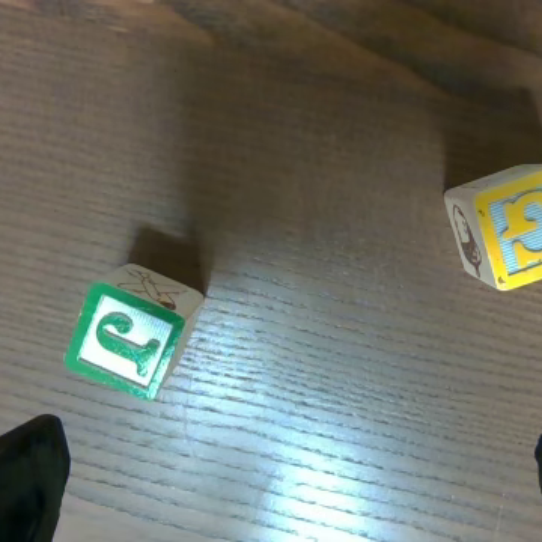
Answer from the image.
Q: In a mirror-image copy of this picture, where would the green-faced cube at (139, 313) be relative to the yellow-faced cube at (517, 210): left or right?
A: Right.
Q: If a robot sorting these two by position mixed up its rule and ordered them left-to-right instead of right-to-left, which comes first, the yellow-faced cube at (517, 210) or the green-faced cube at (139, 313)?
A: The green-faced cube.
